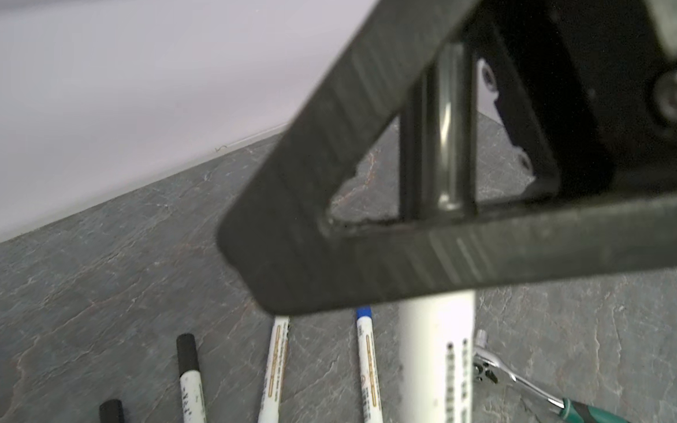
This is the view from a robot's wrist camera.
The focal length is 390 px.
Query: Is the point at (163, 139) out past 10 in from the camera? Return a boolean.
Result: True
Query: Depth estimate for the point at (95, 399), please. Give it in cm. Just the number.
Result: 33.0
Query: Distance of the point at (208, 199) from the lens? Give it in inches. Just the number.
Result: 19.0
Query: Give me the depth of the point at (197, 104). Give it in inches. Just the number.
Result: 20.6
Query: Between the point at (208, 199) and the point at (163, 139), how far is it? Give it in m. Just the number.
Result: 0.095
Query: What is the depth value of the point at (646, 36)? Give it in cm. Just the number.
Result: 4.2
